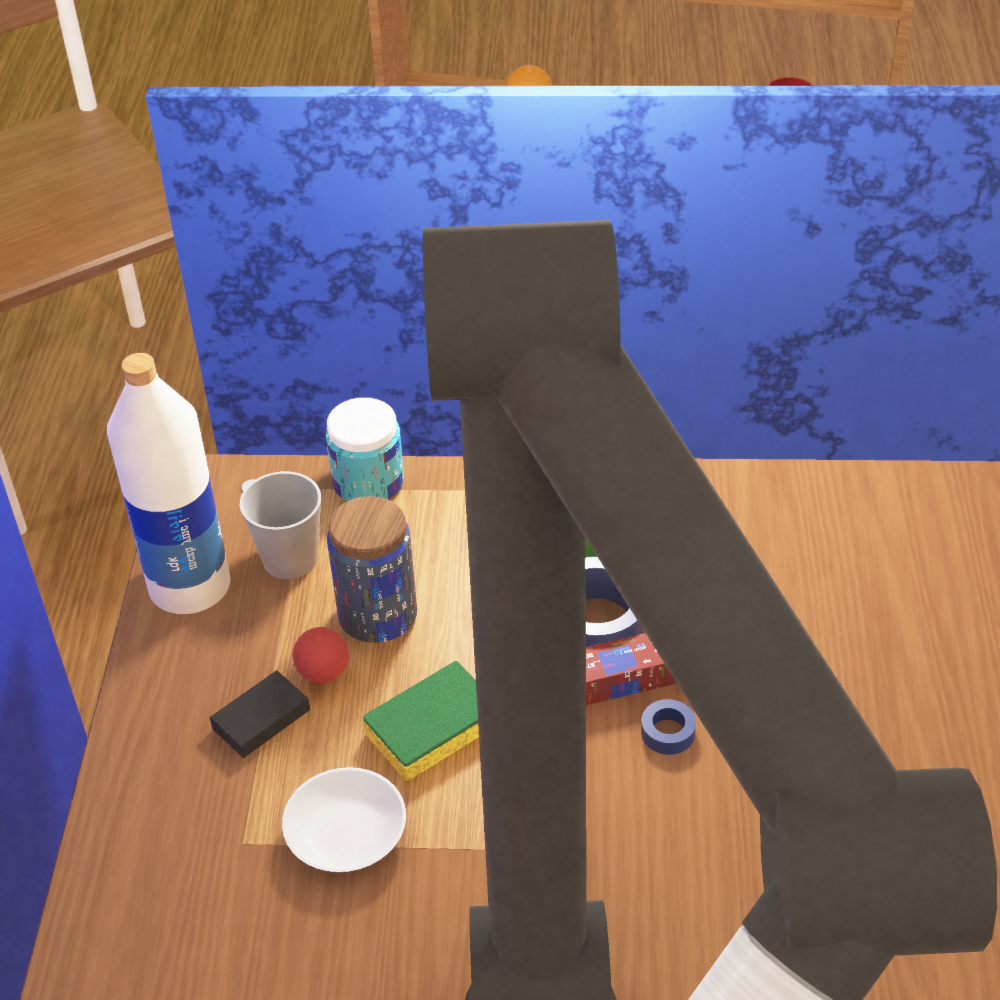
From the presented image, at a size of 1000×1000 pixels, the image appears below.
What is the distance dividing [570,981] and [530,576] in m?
0.416

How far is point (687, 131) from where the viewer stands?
1.942 m

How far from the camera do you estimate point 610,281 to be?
0.957 metres

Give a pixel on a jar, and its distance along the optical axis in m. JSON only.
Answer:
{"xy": [364, 449], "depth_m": 1.850}

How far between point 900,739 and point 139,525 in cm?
78.3

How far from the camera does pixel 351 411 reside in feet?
6.165

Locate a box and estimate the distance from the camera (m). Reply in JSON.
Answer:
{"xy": [260, 713], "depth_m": 1.686}

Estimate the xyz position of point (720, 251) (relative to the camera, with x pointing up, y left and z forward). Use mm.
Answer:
(299, -265, 2060)

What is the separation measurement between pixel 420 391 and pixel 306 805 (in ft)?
2.492

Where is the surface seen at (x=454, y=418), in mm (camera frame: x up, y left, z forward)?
(108, 60, 2272)

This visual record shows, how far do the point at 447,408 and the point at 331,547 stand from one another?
0.593m

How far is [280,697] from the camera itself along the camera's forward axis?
170.0 cm

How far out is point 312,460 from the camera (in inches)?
77.44

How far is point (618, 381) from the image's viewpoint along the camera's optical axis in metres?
0.964

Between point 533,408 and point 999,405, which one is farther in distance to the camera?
point 999,405

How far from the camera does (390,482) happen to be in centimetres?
189.7

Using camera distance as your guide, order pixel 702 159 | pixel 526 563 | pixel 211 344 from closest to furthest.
pixel 526 563 < pixel 702 159 < pixel 211 344

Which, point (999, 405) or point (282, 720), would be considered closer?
point (282, 720)

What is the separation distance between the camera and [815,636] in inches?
69.40
